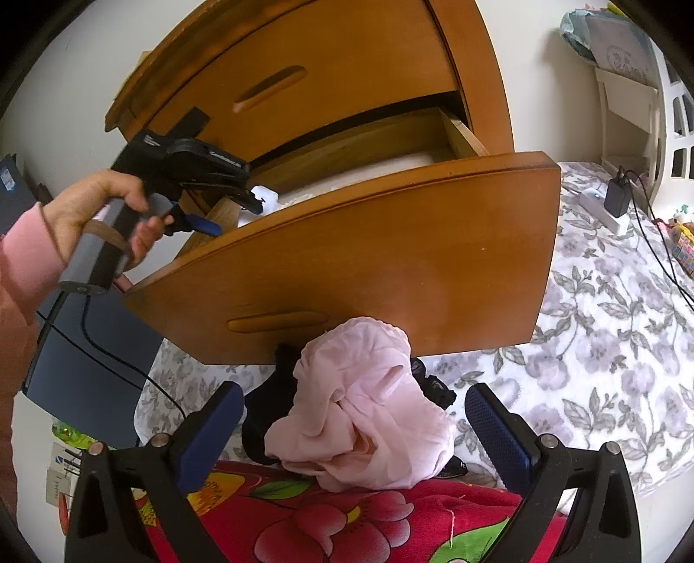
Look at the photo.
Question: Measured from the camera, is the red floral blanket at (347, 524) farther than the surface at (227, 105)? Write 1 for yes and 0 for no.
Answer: 0

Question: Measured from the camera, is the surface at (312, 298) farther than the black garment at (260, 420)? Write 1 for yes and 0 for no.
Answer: 0

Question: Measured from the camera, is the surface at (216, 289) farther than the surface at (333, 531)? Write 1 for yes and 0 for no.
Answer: 1

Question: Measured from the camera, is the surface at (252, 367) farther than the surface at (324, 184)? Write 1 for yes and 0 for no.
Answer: 1

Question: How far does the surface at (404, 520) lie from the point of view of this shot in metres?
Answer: 0.094

